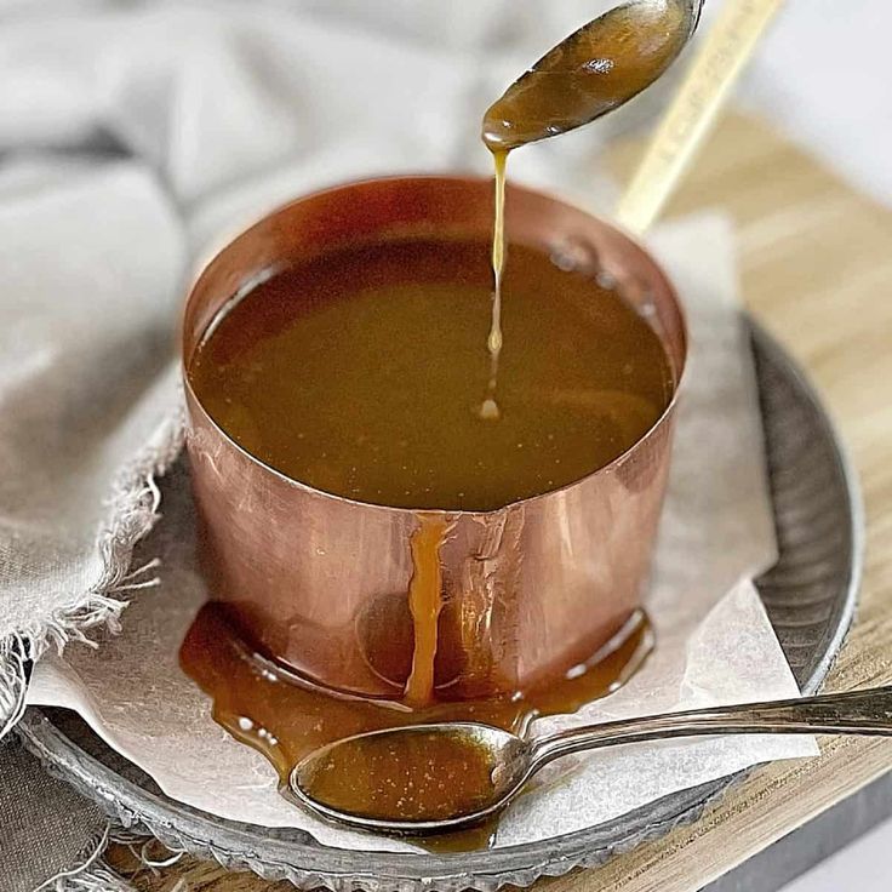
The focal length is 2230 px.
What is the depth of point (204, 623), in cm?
41.7
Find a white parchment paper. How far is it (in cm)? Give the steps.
Location: (678, 609)
Edge pixels: (126, 754), (768, 524)
Apparent size = sqrt((768 - 126)^2 + (754 - 524)^2) = 682 px
Real size: about 12.5 cm
Distance = focal length * real size / apparent size = 2230 * 12.5 / 682 = 40.9 cm
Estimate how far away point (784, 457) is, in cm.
45.4
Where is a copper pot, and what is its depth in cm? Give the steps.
Location: (361, 548)
Edge pixels: (419, 177), (441, 697)
Apparent size = sqrt((441 - 419)^2 + (697 - 177)^2) = 520 px
Real size: about 9.2 cm
Distance = focal length * real size / apparent size = 2230 * 9.2 / 520 = 39.5 cm
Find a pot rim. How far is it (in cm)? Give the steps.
Location: (441, 512)
Edge pixels: (183, 344), (685, 359)
Apparent size = sqrt((685 - 183)^2 + (359 - 344)^2) = 502 px
Real size: about 8.8 cm
Distance = focal length * real size / apparent size = 2230 * 8.8 / 502 = 39.1 cm
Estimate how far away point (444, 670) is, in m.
0.393
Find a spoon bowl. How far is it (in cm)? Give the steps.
Location: (413, 778)
Edge pixels: (292, 788), (527, 766)
Apparent size = sqrt((527 - 292)^2 + (788 - 766)^2) = 236 px
Real size: about 4.0 cm
Distance = focal length * real size / apparent size = 2230 * 4.0 / 236 = 37.8 cm
